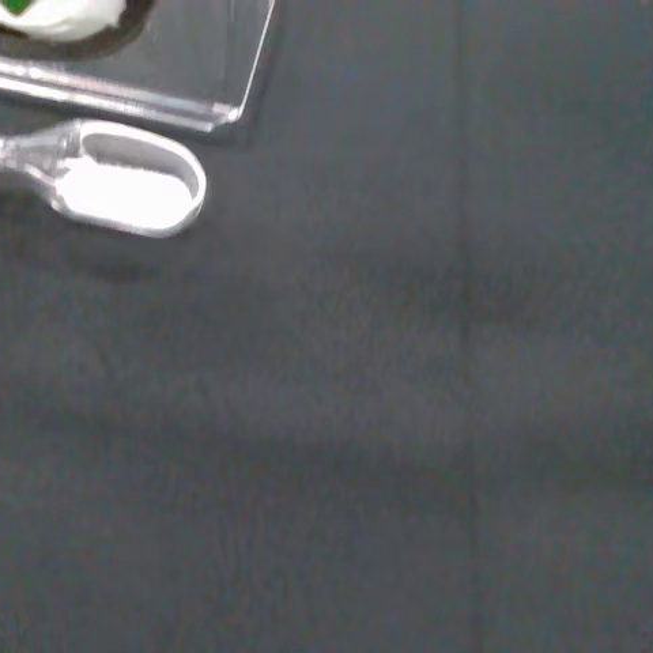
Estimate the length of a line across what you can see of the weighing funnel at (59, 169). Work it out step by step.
True size ~ 3.1 cm
Edge pixels: (51, 206), (71, 121)
Size in pixels = sqrt((71 - 51)**2 + (206 - 121)**2) = 87 px
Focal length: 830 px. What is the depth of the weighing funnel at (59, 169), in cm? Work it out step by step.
Depth = focal length * true size / size in pixels = 830 * 3.1 / 87 = 29.6 cm
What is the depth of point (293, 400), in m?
0.273
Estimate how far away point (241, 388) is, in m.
0.273
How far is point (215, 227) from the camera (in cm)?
30.7
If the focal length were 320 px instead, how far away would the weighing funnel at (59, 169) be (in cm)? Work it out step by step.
Depth = focal length * true size / size in pixels = 320 * 3.1 / 87 = 11.4 cm
